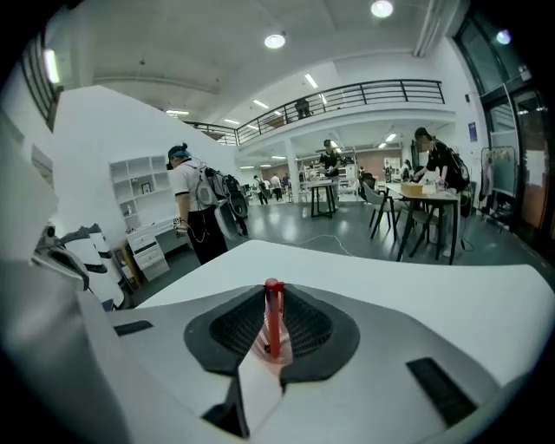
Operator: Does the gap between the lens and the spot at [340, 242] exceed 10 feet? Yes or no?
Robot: no
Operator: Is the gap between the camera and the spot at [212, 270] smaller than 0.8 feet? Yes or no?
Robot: no
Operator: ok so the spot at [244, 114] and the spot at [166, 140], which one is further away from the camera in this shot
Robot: The spot at [244, 114] is further.
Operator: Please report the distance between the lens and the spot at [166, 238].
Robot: Estimated at 6.8 feet.
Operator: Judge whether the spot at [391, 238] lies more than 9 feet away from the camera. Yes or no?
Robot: no
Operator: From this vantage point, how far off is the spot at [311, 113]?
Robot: Close to 12.1 feet.
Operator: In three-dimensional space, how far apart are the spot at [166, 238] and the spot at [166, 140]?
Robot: Roughly 6.3 feet.
